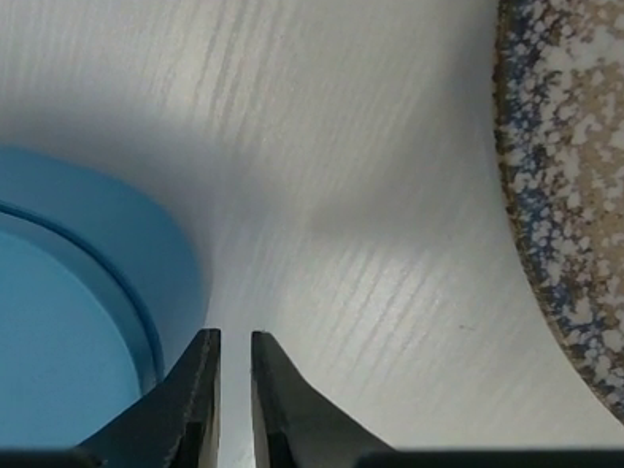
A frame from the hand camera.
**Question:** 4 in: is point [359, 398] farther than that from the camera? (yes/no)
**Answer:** Yes

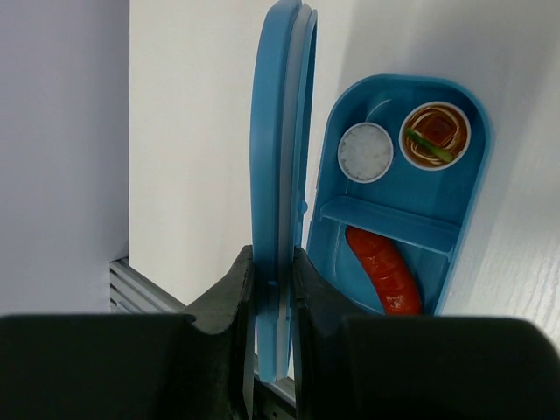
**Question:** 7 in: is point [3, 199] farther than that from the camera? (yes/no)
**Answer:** Yes

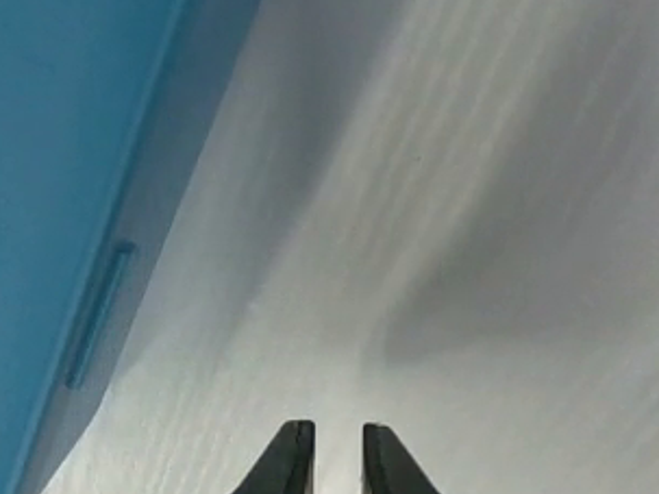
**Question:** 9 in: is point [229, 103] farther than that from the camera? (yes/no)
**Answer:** No

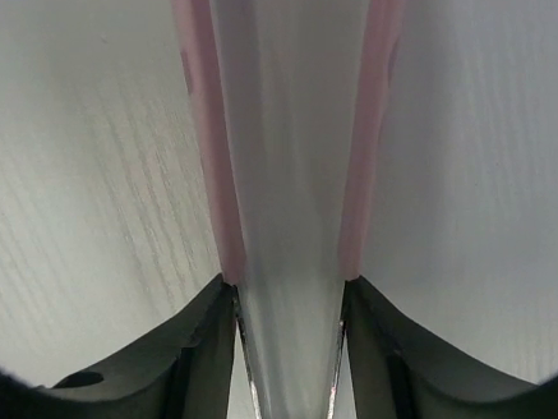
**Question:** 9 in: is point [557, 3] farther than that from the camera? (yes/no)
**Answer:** No

